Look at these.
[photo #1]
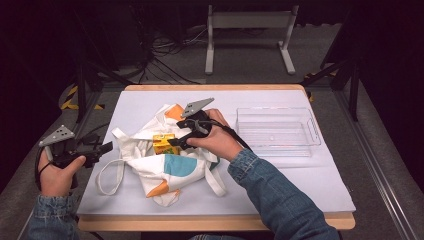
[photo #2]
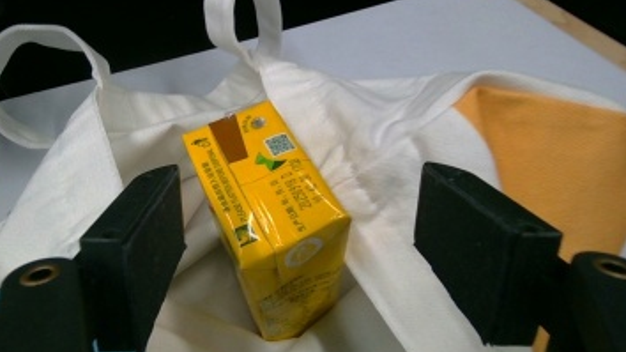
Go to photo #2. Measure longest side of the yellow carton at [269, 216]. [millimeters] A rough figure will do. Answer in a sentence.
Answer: The span of the yellow carton at [269, 216] along its longest direction is 98 mm.
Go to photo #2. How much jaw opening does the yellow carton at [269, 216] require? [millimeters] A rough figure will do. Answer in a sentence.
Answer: To grasp the yellow carton at [269, 216], the gripper must open about 39 mm.
